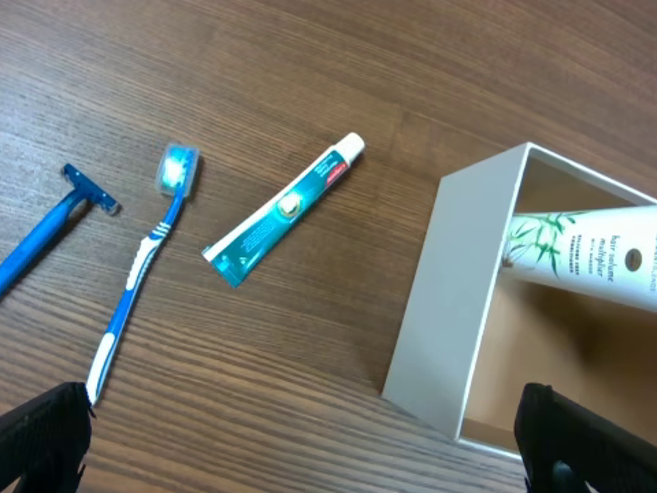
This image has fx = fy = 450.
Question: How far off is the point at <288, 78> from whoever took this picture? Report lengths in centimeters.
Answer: roughly 34.4 cm

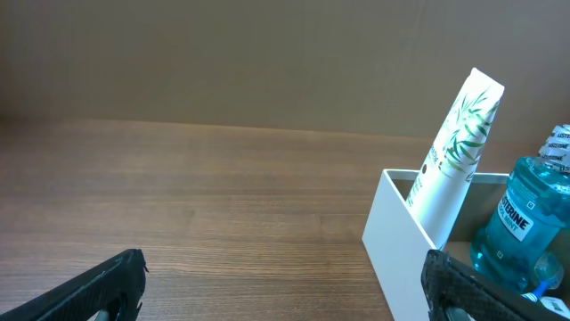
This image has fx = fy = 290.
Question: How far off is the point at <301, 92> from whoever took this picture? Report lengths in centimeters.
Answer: roughly 58.7 cm

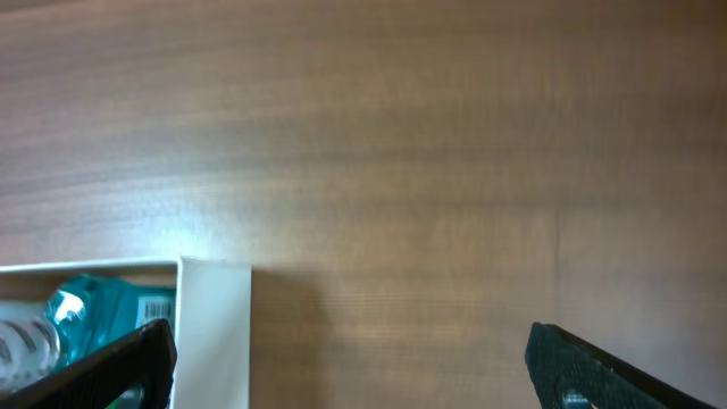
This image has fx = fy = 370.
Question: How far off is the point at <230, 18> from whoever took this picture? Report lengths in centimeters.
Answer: roughly 39.2 cm

